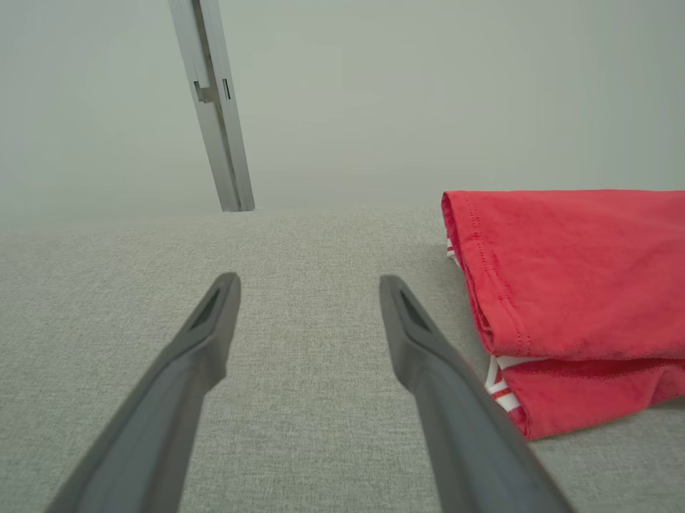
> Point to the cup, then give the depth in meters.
No cup in view.
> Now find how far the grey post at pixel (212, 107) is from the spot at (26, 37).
0.353 metres.
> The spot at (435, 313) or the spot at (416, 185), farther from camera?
The spot at (416, 185).
